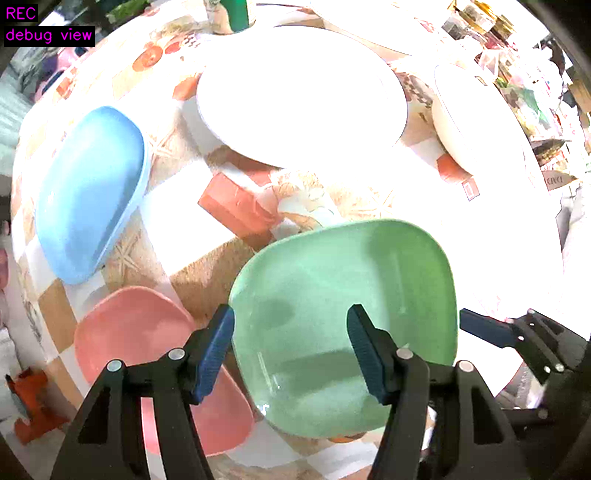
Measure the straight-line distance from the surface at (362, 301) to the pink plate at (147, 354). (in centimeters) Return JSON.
{"value_cm": 16.2}
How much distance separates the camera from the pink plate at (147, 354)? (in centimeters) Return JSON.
{"value_cm": 13.2}
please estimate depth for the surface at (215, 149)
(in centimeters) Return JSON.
{"value_cm": 14.8}
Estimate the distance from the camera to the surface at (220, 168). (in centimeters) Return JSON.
{"value_cm": 14.7}
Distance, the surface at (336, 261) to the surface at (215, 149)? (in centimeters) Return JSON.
{"value_cm": 11.7}
